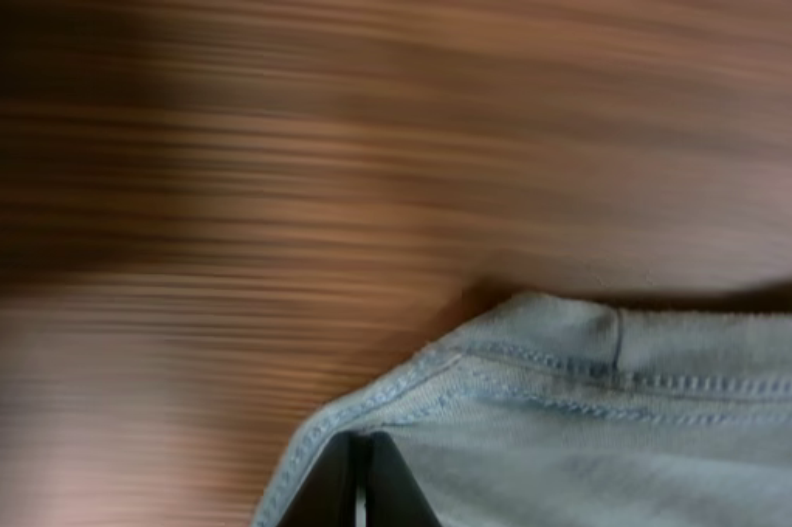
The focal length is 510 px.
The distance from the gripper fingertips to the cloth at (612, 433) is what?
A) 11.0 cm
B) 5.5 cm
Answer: B)
